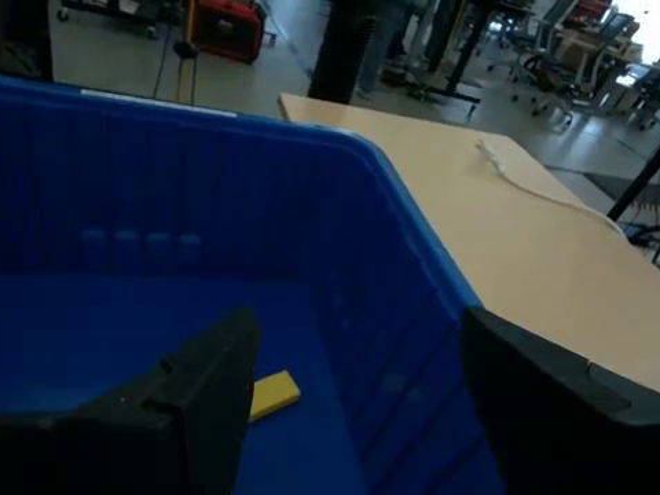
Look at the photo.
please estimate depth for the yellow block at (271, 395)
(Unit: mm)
413 millimetres.
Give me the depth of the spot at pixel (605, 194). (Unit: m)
3.207 metres.
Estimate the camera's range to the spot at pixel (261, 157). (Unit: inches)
17.2 inches.
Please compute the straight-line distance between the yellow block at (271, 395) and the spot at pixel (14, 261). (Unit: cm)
29.6 centimetres.
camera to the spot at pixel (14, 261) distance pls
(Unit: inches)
17.4 inches.
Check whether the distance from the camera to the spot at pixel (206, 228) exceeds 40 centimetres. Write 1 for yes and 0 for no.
1
